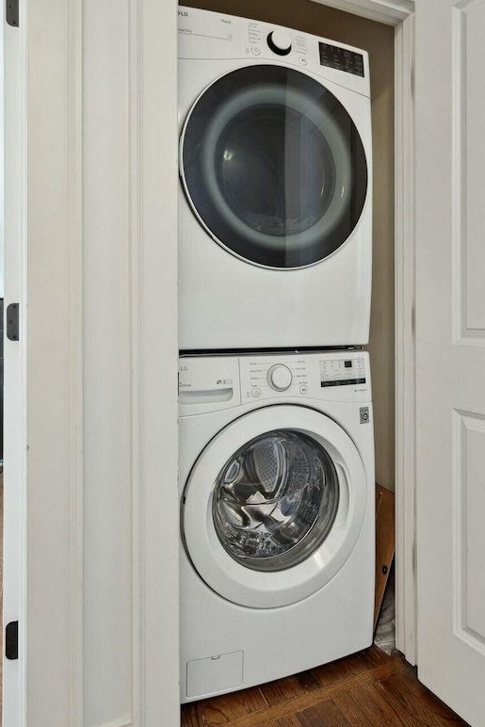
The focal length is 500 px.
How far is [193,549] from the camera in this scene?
121cm

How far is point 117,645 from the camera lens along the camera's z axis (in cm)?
106

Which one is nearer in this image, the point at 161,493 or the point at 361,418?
the point at 161,493

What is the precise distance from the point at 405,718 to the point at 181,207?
1.33 metres

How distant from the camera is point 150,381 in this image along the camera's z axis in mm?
1036

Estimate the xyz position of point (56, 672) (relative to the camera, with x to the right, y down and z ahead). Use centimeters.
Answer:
(-35, 58, 100)

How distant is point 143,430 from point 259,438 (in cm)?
38

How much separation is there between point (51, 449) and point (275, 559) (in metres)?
0.71

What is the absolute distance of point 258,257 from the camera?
1248 mm

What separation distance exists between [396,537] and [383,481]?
0.79 feet

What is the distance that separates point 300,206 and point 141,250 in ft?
1.67

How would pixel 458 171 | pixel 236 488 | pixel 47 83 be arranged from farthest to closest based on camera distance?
pixel 236 488, pixel 458 171, pixel 47 83

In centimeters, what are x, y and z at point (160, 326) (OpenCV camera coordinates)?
(-17, -8, 104)

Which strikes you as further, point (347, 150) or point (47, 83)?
point (347, 150)

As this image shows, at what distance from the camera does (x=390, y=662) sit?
4.70 feet

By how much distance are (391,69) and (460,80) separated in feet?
1.73

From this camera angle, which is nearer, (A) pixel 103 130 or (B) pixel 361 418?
(A) pixel 103 130

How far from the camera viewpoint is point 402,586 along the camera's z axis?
1448mm

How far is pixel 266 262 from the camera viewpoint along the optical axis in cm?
126

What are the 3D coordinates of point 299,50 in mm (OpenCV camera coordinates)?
(150, -832, 1257)

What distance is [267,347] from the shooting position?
1287 millimetres

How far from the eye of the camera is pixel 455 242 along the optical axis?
1165 millimetres

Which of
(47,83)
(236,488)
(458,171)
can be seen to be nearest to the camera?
(47,83)
